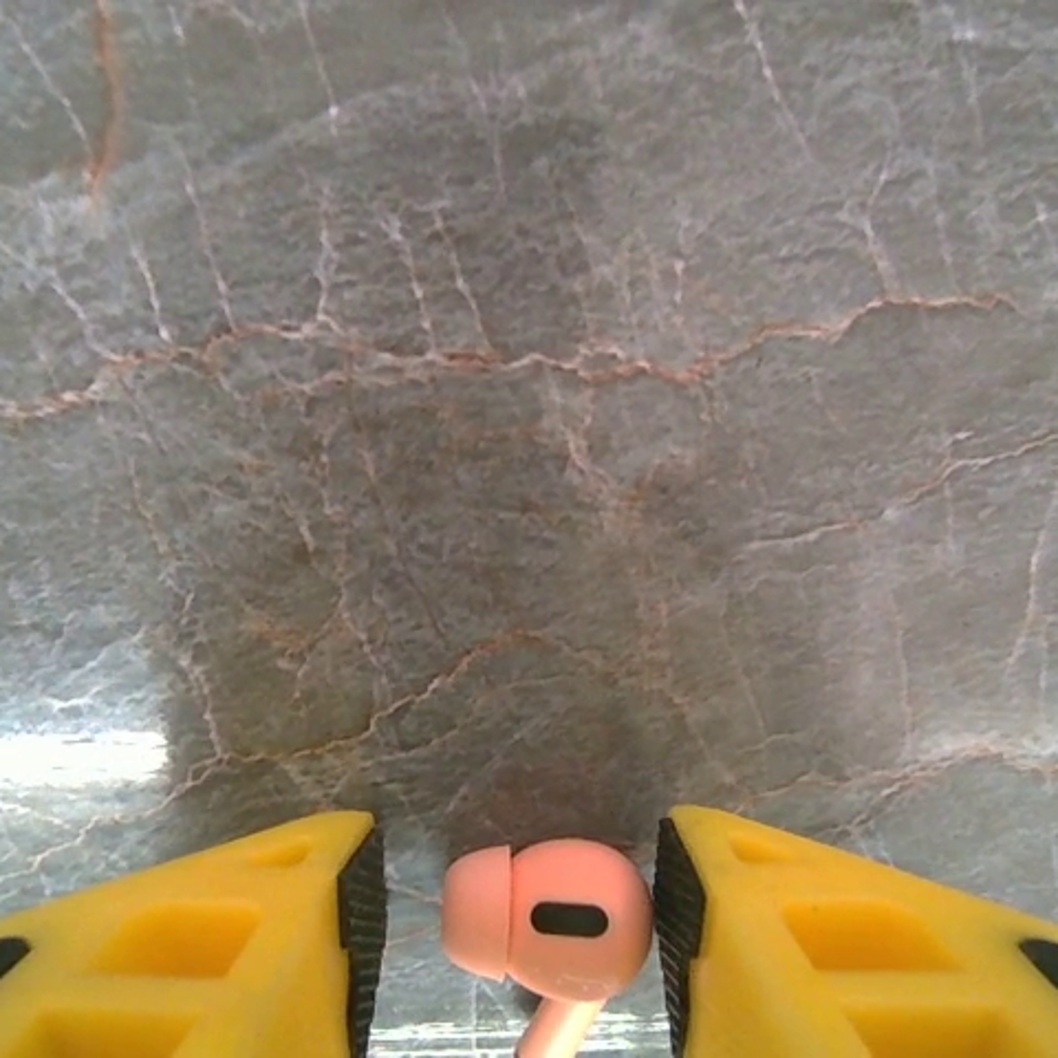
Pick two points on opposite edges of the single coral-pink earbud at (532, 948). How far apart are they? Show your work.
Actual size ≈ 2.1 cm
Edges: (444, 948), (646, 948)
Size in the image = 646 - 444 = 202 px
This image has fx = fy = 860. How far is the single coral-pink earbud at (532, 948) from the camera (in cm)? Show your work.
Distance from the camera = focal length * actual size / size in the image = 860 * 2.1 / 202 = 8.9 cm
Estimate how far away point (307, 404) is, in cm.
7.8
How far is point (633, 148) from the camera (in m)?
0.07
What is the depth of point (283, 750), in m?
0.09
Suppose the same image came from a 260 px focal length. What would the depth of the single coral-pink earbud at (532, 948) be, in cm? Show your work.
Distance from the camera = focal length * actual size / size in the image = 260 * 2.1 / 202 = 2.7 cm
